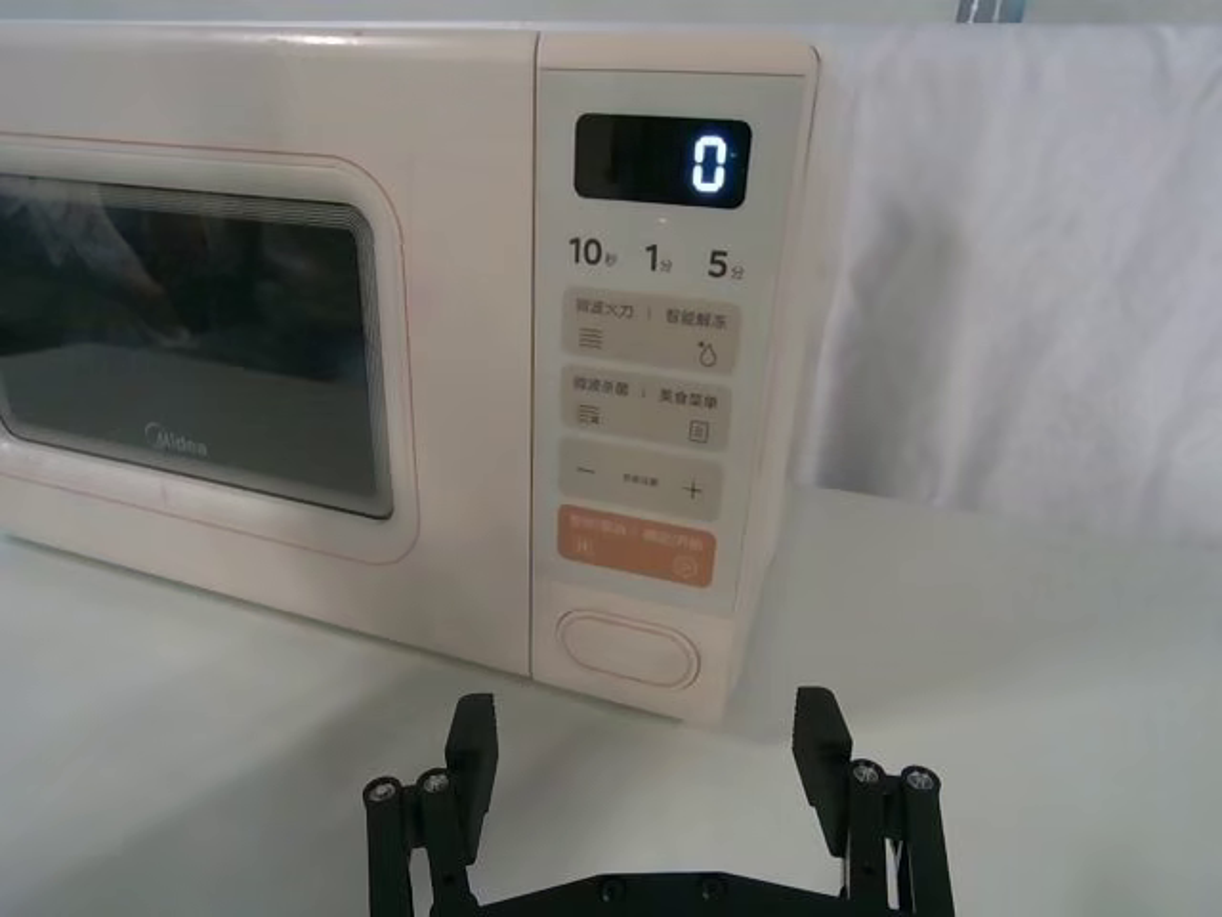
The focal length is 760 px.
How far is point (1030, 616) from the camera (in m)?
0.399
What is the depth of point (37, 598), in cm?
36.4
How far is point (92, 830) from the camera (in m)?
0.254
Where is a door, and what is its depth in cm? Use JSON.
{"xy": [449, 289], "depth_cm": 25.8}
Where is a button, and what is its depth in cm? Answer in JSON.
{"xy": [631, 644], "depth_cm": 28.9}
